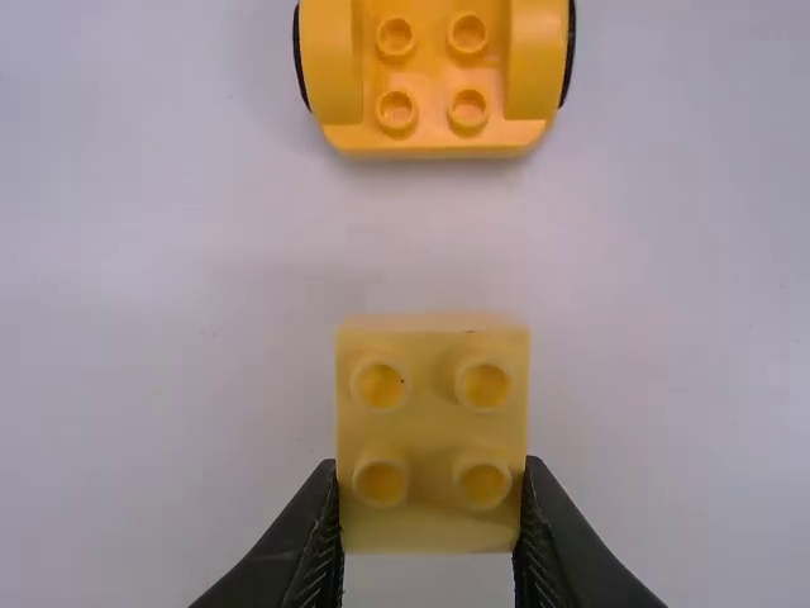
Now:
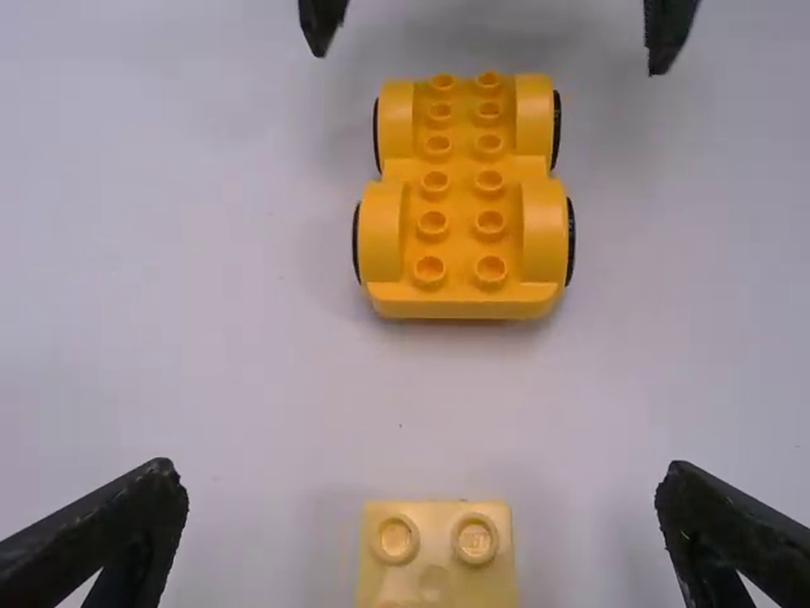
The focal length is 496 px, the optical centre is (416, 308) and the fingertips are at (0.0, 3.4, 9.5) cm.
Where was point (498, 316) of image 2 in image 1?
[478, 156]
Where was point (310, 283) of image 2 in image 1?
[255, 104]
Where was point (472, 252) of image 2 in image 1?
[447, 79]
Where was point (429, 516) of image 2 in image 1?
[426, 346]
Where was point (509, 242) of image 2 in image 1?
[492, 63]
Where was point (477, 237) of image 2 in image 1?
[452, 56]
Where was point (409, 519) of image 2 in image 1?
[401, 350]
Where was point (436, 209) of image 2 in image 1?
[398, 15]
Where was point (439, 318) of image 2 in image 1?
[410, 159]
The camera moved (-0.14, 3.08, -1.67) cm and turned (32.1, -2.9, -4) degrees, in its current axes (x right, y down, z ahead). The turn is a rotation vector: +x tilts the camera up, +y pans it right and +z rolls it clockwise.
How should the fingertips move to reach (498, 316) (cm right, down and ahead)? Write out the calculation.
In image 1: (478, 156)
Lens distortion: small
Corrected for the turn = (478, 156) rotated by (-32.1, 2.9, 4) degrees = (504, 447)
Disparity in y = 447 − 316 = 131 px
Pixels from centre = 447 − 308 = 139 px
Depth = (focal length × move down − pixels from centre × move ahead) / disparity = (496 × 3.08 − 139 × (-1.67)) / 131 = (1527.68 − (-232.13)) / 131 = 1759.81 / 131 = 13.4 cm
Right of the camera = (x − centre x) × depth / focal length = (498 − 416) × 13.4 / 496 = 2.2 cm
Down from the camera = (y − centre y) × depth / focal length = (316 − 308) × 13.4 / 496 = 0.2 cm
Offset = (right, down, depth) − fingertips = (2.2, 0.2, 13.4) − (0.0, 3.4, 9.5) = (2.2, -3.2, 3.9) cm
Between the fingers? no
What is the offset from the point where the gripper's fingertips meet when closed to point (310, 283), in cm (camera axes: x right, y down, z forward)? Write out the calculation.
In image 1: (255, 104)
Lens distortion: small
Corrected for the turn = (255, 104) rotated by (-32.1, 2.9, 4) degrees = (296, 385)
Disparity in y = 385 − 283 = 102 px
Pixels from centre = 385 − 308 = 77 px
Depth = (focal length × move down − pixels from centre × move ahead) / disparity = (496 × 3.08 − 77 × (-1.67)) / 102 = (1527.68 − (-128.59)) / 102 = 1656.27 / 102 = 16.2 cm
Right of the camera = (x − centre x) × depth / focal length = (310 − 416) × 16.2 / 496 = -3.5 cm
Down from the camera = (y − centre y) × depth / focal length = (283 − 308) × 16.2 / 496 = -0.8 cm
Offset = (right, down, depth) − fingertips = (-3.5, -0.8, 16.2) − (0.0, 3.4, 9.5) = (-3.5, -4.2, 6.7) cm
Between the fingers? no
